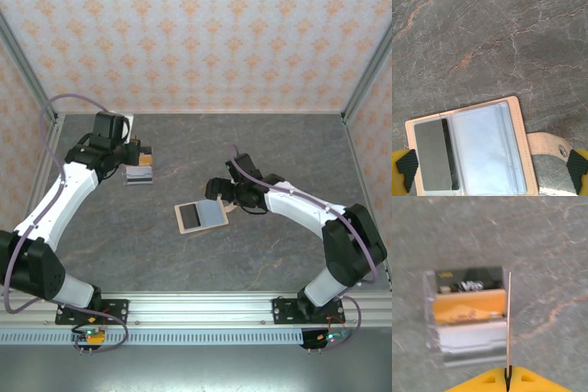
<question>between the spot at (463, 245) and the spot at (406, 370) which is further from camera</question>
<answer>spot at (463, 245)</answer>
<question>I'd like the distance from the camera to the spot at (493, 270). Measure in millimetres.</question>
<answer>282</answer>
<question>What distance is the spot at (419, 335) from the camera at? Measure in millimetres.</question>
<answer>314</answer>
